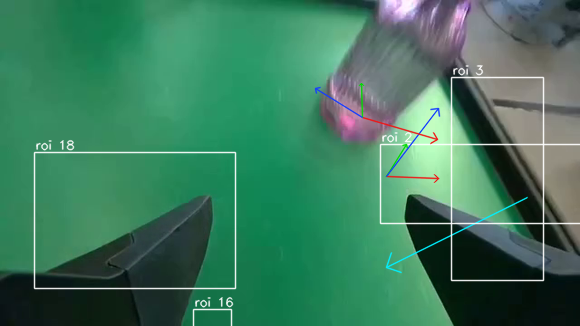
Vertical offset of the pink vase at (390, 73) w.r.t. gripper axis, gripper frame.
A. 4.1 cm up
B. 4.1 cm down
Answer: A.
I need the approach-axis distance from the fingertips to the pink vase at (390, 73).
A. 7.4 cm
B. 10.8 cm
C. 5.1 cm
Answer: B.
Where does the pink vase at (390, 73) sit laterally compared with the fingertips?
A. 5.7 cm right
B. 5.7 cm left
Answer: A.
